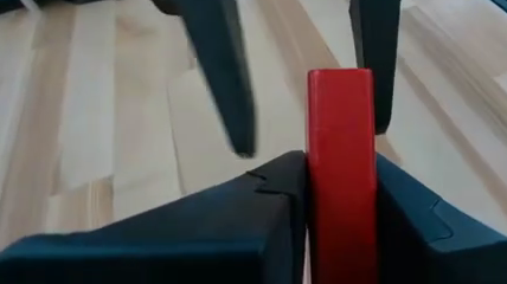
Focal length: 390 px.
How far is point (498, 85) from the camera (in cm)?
25.9
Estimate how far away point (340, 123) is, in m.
0.083
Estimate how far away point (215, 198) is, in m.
0.062
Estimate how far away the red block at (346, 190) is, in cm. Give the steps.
Real size ≈ 1.4 cm
Edges: (311, 192), (375, 190)
Size in the image = √((375 − 311)² + (192 − 190)²) = 64 px
Distance = focal length × real size ÷ size in the image = 390 × 1.4 ÷ 64 = 8.5 cm
